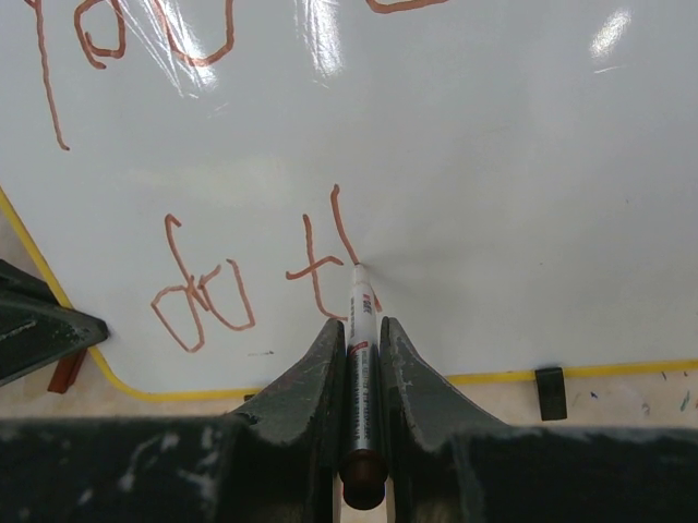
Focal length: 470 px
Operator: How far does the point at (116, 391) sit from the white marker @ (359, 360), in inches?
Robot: 11.2 inches
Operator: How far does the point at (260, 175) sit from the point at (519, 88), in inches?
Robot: 4.4 inches
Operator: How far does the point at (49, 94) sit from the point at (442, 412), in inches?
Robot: 8.6 inches
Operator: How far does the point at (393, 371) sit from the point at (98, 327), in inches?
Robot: 8.8 inches
